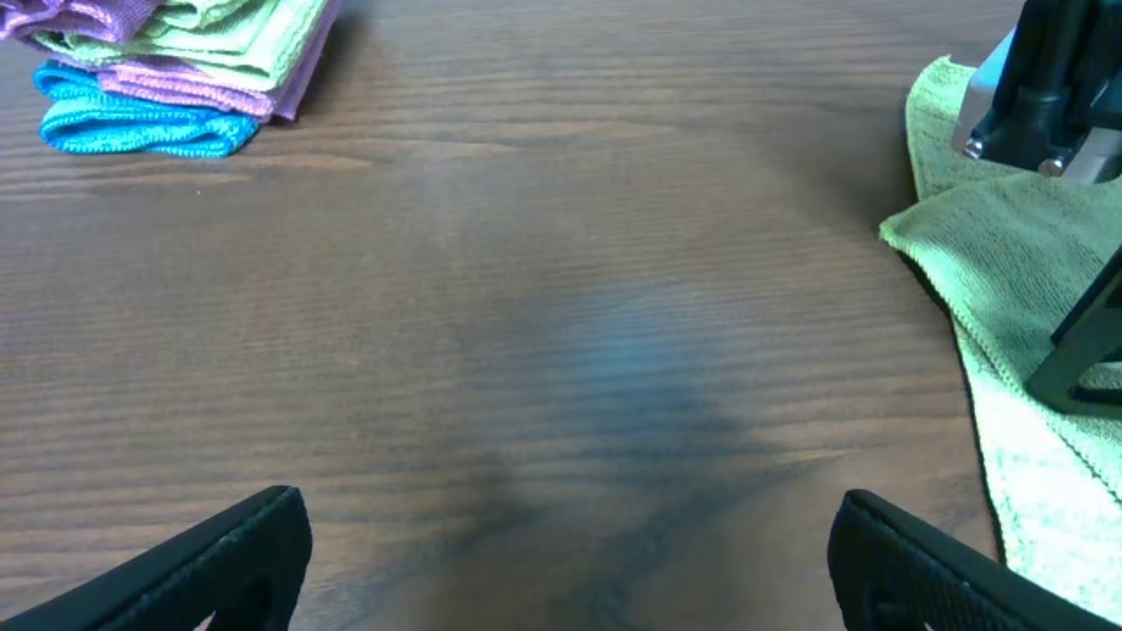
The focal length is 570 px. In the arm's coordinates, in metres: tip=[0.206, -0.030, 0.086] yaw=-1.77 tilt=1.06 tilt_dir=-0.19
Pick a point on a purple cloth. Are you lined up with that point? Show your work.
Purple cloth: at (162, 79)
Going straight down, the gripper lands at: (561, 604)
Error right in the picture ≈ -0.185 m
Error up in the picture ≈ 0.208 m
Picture right, in the arm's axes = (cos(yaw), sin(yaw)) = (cos(-1.77), sin(-1.77)) = (-0.198, -0.980)
Picture up, in the arm's axes = (-sin(yaw), cos(yaw)) = (0.980, -0.198)
Move = error right · picture right + error up · picture up = -0.185 · (-0.198, -0.980) + 0.208 · (0.980, -0.198) = (0.240, 0.140) m
Goal = tip + move = (0.206, -0.030) + (0.240, 0.140) = (0.446, 0.110) m
Length of the move = √(0.240² + 0.140²) = 0.278 m
Lined up (within 0.02 m)? 0.278 ≥ 0.02, so no
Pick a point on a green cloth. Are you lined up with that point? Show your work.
Green cloth: at (242, 49)
Going straight down, the gripper lands at: (561, 604)
Error right in the picture ≈ -0.148 m
Error up in the picture ≈ 0.218 m
Picture right, in the arm's axes = (cos(yaw), sin(yaw)) = (cos(-1.77), sin(-1.77)) = (-0.198, -0.980)
Picture up, in the arm's axes = (-sin(yaw), cos(yaw)) = (0.980, -0.198)
Move = error right · picture right + error up · picture up = -0.148 · (-0.198, -0.980) + 0.218 · (0.980, -0.198) = (0.243, 0.102) m
Goal = tip + move = (0.206, -0.030) + (0.243, 0.102) = (0.449, 0.072) m
Length of the move = √(0.243² + 0.102²) = 0.264 m
Lined up (within 0.02 m)? 0.264 ≥ 0.02, so no
